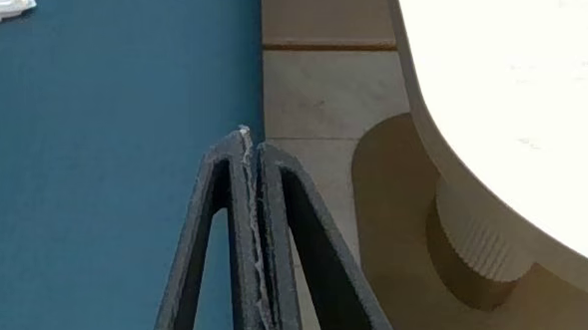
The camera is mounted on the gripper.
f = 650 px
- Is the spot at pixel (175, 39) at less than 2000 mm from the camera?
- yes
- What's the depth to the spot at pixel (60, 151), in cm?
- 76.4 cm
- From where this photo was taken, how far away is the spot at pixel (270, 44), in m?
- 1.769 m
